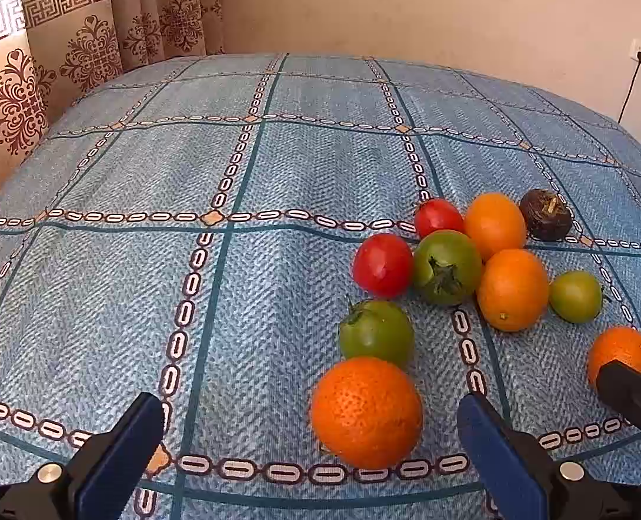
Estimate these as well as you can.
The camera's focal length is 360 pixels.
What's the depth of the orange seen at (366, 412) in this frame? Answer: About 3.8 in.
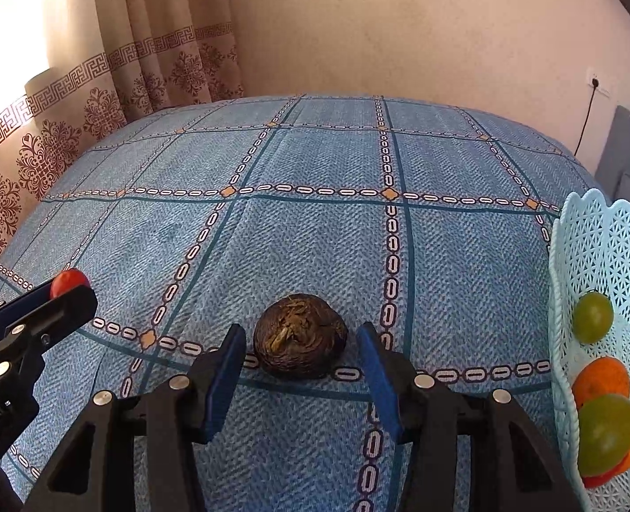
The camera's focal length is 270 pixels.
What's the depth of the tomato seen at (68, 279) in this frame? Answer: About 3.7 in.
